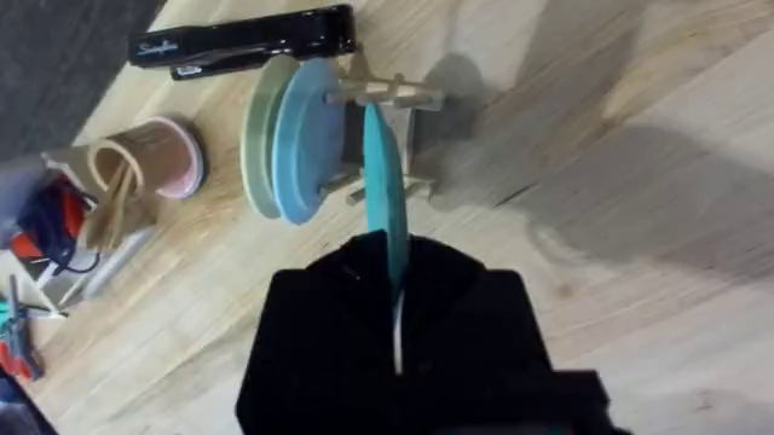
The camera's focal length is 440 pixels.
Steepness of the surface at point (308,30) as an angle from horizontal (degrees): 12
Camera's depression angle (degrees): 62
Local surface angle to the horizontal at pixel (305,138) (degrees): 86
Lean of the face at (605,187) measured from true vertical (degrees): 90
